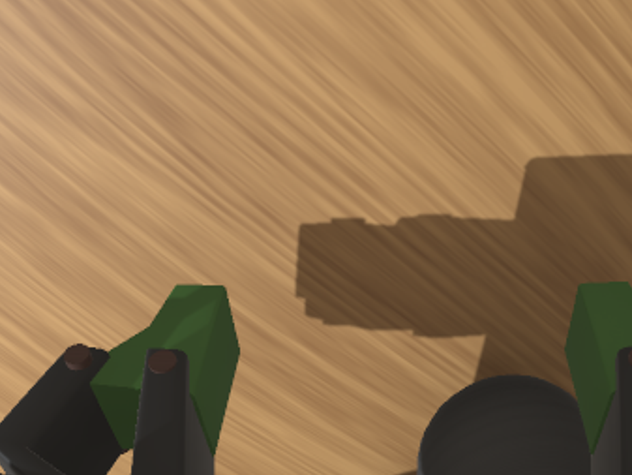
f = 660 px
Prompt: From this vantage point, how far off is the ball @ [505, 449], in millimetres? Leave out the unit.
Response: 122

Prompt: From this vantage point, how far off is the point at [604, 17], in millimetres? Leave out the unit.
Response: 112

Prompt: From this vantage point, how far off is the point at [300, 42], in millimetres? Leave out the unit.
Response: 118

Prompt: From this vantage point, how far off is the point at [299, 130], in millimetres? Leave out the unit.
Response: 126

